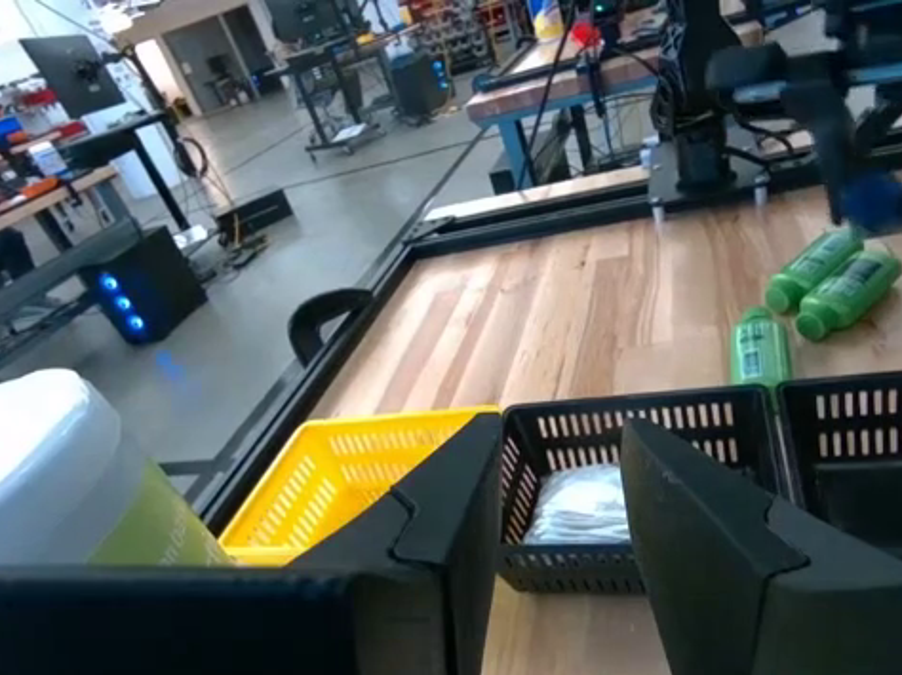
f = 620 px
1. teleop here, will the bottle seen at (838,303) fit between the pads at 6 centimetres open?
Yes
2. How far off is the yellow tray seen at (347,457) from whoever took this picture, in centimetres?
Maybe 42.8 centimetres.
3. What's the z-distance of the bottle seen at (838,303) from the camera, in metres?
The bottle seen at (838,303) sits about 0.431 metres away.
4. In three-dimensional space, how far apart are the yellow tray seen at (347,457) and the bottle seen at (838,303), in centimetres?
About 36.0 centimetres.
